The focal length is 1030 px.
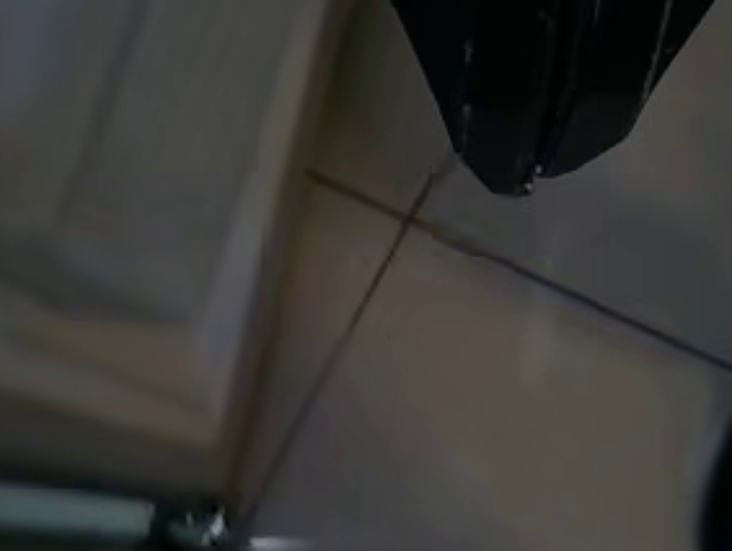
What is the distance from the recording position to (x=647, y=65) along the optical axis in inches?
3.21

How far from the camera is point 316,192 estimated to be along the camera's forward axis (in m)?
0.638

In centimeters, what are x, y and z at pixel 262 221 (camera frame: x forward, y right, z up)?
(60.4, -5.8, 3.1)

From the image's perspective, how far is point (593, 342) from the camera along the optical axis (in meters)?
0.589

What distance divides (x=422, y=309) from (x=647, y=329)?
0.433 feet

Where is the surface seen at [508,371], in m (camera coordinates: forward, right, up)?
(0.595, 0.084, -0.056)

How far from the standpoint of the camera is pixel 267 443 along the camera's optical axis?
0.611 meters

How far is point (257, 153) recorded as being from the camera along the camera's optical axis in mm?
596

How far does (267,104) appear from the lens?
0.592m

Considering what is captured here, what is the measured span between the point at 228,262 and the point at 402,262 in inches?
4.02

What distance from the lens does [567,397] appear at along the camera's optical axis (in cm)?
58.5

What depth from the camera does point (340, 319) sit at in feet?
2.021

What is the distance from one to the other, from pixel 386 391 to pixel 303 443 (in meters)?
0.057

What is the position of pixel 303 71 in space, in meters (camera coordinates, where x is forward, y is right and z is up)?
(0.612, -0.035, 0.119)

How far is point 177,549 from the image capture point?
595 millimetres
